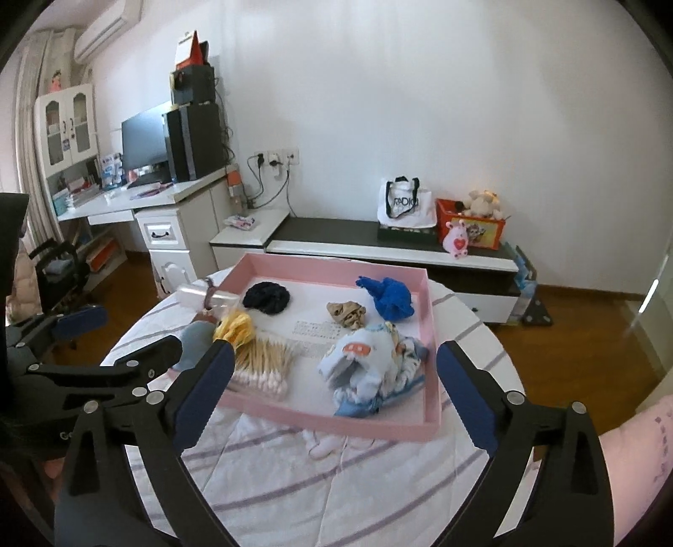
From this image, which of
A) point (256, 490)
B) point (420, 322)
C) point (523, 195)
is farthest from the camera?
point (523, 195)

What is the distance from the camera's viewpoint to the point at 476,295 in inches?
46.95

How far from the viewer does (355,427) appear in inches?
8.47

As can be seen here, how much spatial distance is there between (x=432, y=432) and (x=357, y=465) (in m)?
0.081

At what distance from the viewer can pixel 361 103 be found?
46.13 inches

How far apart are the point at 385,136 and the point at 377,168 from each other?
19.6 centimetres

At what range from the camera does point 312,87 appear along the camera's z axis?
3.765 feet

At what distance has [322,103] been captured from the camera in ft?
3.934

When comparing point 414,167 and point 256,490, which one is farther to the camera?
point 414,167

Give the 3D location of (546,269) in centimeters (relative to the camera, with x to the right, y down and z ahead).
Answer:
(157.0, -2.9, 148.1)

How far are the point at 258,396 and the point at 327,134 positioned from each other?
138.3 centimetres

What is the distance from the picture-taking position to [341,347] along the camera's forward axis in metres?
0.232

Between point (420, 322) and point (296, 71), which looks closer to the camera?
point (420, 322)

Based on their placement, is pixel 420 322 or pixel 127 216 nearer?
pixel 420 322

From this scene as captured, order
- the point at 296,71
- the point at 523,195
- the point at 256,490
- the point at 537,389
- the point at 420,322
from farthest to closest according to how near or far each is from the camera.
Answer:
1. the point at 523,195
2. the point at 296,71
3. the point at 537,389
4. the point at 420,322
5. the point at 256,490

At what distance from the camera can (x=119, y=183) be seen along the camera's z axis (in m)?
1.574

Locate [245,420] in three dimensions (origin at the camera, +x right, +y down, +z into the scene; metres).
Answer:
(-0.102, 0.166, 0.247)

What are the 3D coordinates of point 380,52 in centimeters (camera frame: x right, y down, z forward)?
(23.4, -114.9, 97.2)

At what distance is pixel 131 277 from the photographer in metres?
1.839

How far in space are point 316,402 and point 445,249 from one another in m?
1.186

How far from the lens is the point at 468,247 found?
1281mm

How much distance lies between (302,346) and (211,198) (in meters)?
1.271

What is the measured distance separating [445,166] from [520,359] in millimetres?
1176
